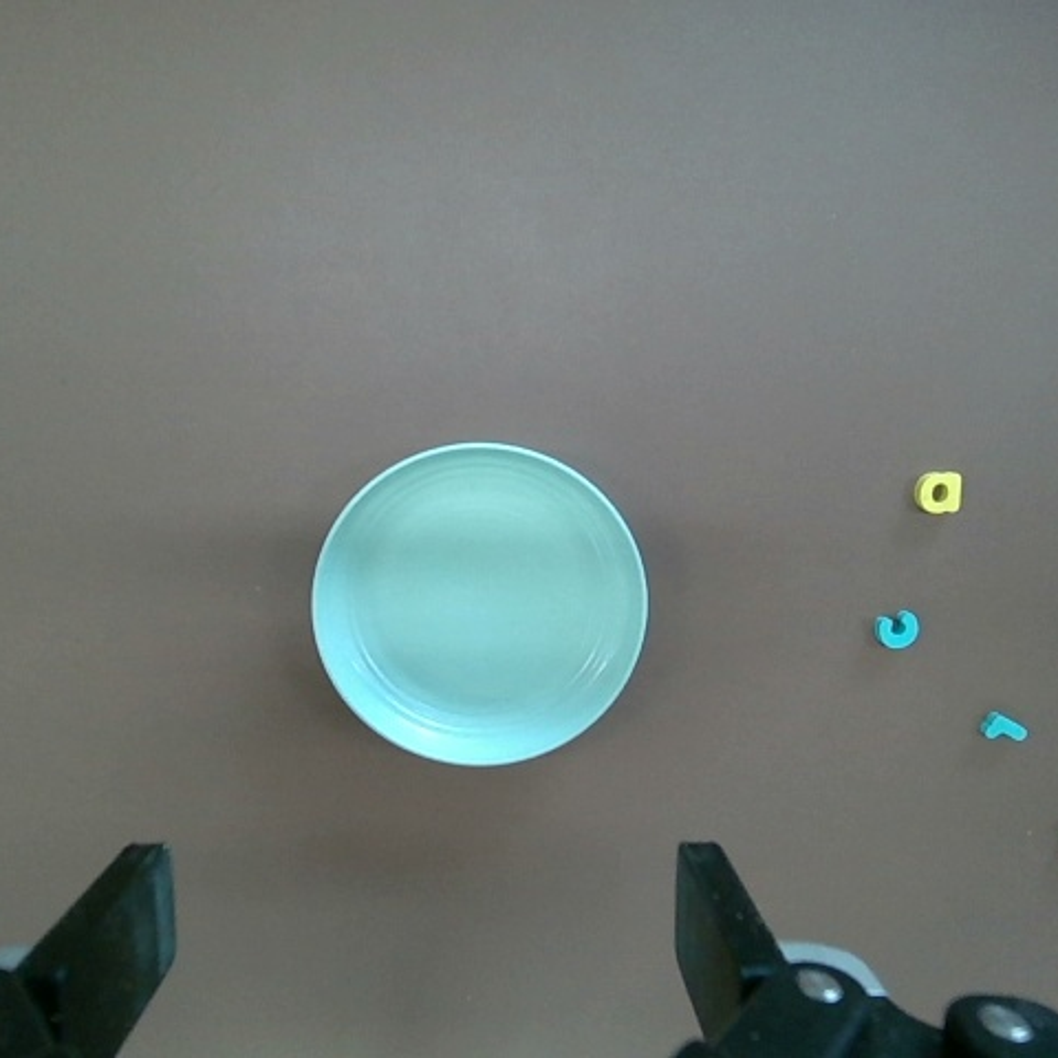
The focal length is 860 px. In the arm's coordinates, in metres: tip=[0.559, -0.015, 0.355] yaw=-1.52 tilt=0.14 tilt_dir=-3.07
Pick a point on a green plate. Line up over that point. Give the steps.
Green plate: at (481, 605)
Going straight down, the gripper lands at: (460, 510)
Error right in the picture: about 0.011 m
Error up in the picture: about -0.060 m
Picture right, in the arm's axes = (cos(yaw), sin(yaw)) = (cos(-1.52), sin(-1.52)) = (0.051, -0.999)
Picture up, in the arm's axes = (-sin(yaw), cos(yaw)) = (0.999, 0.051)
Move = error right * picture right + error up * picture up = 0.011 * (0.051, -0.999) + (-0.060) * (0.999, 0.051) = (-0.059, -0.014) m
Goal = tip + move = (0.559, -0.015) + (-0.059, -0.014) = (0.500, -0.029) m
Length of the move = sqrt((-0.059)^2 + (-0.014)^2) = 0.061 m
Lined up to begin with (within 0.02 m)? 0.061 >= 0.02, so no
